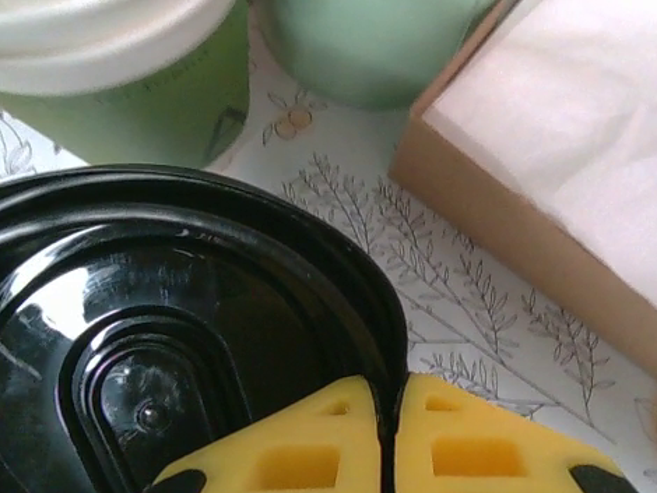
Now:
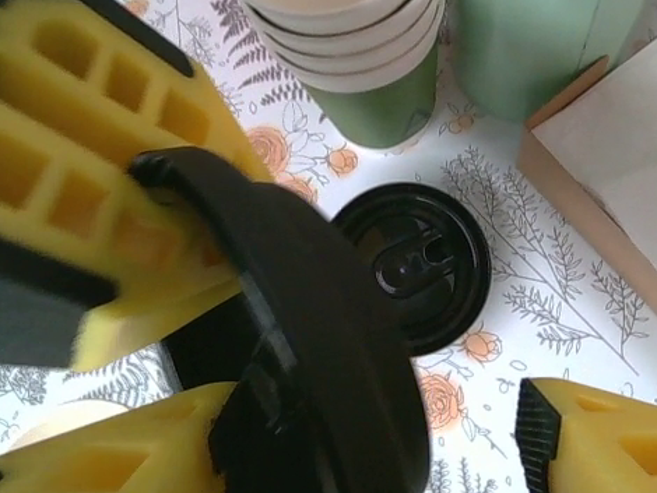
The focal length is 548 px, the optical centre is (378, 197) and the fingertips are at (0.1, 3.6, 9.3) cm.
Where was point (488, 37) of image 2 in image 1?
out of view
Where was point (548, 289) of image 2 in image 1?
[474, 351]
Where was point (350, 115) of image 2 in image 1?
[101, 135]
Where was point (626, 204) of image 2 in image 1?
[580, 204]
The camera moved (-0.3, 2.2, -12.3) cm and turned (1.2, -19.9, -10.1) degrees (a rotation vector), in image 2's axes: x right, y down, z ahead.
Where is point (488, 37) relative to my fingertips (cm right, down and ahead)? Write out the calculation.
Match in image 1: out of view, so can't triangulate
Estimated depth ≈ 27.6 cm
Right of the camera ≈ 5.6 cm
Down from the camera ≈ -8.2 cm
Offset = (right, down, depth) - fingertips = (5.6, -8.2, 27.6) - (0.1, 3.6, 9.3) = (5.5, -11.8, 18.3) cm
If I closed now, would that point be between the fingertips? no
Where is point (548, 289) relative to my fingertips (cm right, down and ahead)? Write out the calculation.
Match in image 1: (474, 351)
Lens distortion: small
Without the rotation = (474, 351) rotated by (-1.2, 19.9, 10.1) degrees = (657, 418)
Parallax in y = 418 - 289 = 129 px
Pixels from centre = 418 - 197 = 221 px
Depth = (focal length · move down - pixels from centre · move ahead) / parallax = (548 · 2.2 - 221 · (-12.3)) / 129 = (1205.6 - (-2718.3)) / 129 = 3923.9 / 129 = 30.4 cm
Right of the camera = (x - centre x) · depth / focal length = (548 - 378) · 30.4 / 548 = 9.4 cm
Down from the camera = (y - centre y) · depth / focal length = (289 - 197) · 30.4 / 548 = 5.1 cm
Offset = (right, down, depth) - fingertips = (9.4, 5.1, 30.4) - (0.1, 3.6, 9.3) = (9.3, 1.5, 21.1) cm
If I closed now, would that point be between the fingertips? no
